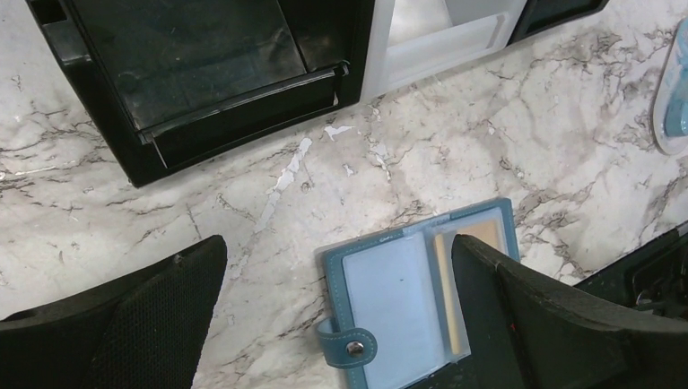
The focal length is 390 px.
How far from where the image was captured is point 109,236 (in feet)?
0.631

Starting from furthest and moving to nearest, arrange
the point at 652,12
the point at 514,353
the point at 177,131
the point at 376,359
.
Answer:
the point at 652,12, the point at 376,359, the point at 177,131, the point at 514,353

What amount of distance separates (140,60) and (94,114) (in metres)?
0.074

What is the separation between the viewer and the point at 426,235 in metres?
0.261

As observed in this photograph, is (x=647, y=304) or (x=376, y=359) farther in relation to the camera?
(x=647, y=304)

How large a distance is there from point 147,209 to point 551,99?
315 millimetres

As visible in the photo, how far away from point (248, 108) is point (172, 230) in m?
0.079

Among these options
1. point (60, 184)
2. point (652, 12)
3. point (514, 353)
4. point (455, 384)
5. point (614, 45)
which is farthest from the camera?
point (652, 12)

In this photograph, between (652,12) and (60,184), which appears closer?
(60,184)

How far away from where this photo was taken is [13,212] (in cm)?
17.7

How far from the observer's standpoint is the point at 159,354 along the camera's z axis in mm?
99

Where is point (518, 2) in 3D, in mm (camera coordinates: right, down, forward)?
(107, -117, 231)

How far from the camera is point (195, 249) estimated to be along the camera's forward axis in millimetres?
125

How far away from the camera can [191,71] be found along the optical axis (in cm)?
20.5

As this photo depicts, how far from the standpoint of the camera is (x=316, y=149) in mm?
236

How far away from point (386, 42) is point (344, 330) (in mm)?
163

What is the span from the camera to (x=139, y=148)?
0.515 feet

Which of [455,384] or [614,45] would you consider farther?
[614,45]

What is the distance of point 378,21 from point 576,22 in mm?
261

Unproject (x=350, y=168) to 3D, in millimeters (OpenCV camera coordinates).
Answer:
(4, -17, 246)

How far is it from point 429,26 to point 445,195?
119 mm

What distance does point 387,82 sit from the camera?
21.7 centimetres

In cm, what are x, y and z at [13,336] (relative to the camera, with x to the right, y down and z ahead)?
(-4.8, 2.1, 5.8)
